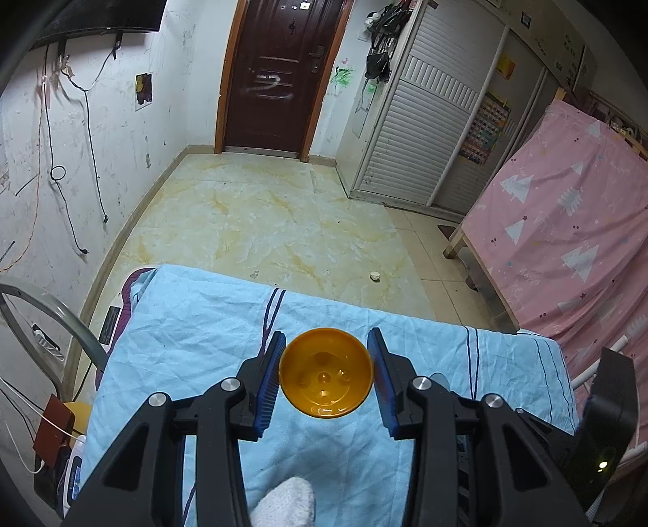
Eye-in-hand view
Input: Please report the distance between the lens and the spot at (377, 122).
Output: 1.45 m.
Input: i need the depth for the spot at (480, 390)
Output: 0.20 m.
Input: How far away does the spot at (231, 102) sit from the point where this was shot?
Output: 1.68 m.
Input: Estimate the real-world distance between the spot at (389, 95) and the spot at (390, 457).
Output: 1.80 m.
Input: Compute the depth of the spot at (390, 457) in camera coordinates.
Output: 0.14 m.
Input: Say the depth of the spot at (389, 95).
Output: 1.29 m.
